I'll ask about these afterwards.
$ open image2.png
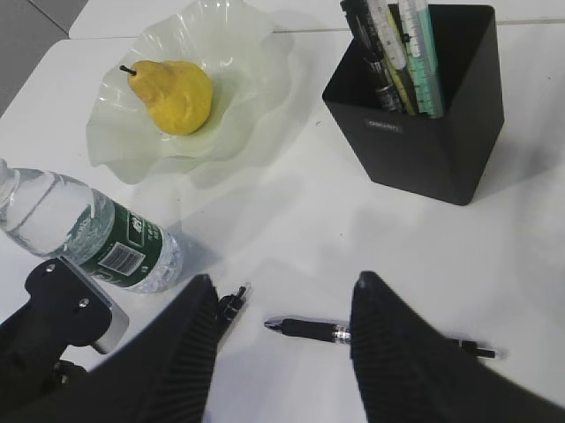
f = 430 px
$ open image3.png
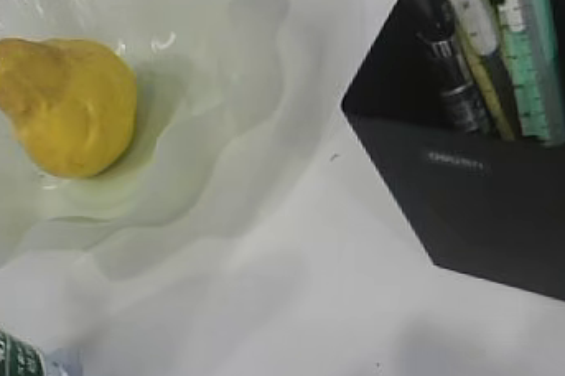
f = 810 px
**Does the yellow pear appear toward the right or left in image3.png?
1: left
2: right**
1

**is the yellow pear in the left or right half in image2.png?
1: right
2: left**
2

